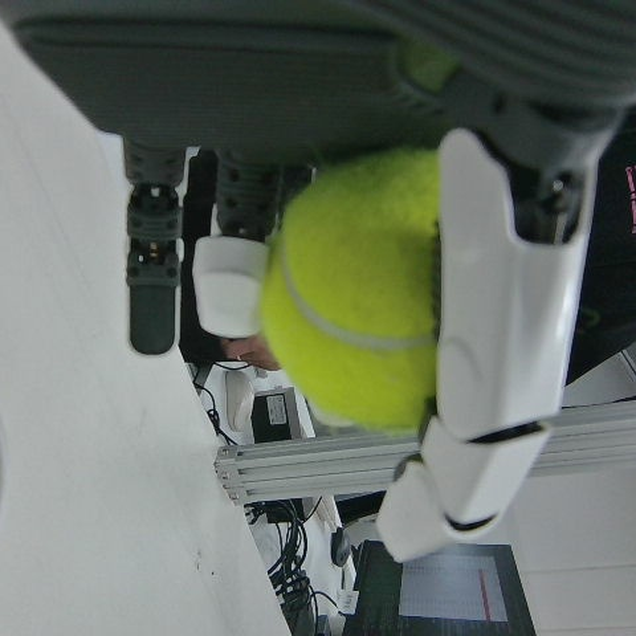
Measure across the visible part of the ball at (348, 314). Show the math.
Actual span ≈ 4.9 cm
Edges: (347, 424), (350, 161)
Apparent span = √((350 - 347)² + (424 - 161)²) = 263 px
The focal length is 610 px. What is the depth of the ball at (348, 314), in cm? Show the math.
Depth = focal length × actual span / apparent span = 610 × 4.9 / 263 = 11.4 cm
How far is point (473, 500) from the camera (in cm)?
10.0
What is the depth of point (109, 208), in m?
0.559
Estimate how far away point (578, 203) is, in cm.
7.6
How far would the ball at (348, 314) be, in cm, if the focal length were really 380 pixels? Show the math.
Depth = focal length × actual span / apparent span = 380 × 4.9 / 263 = 7.1 cm
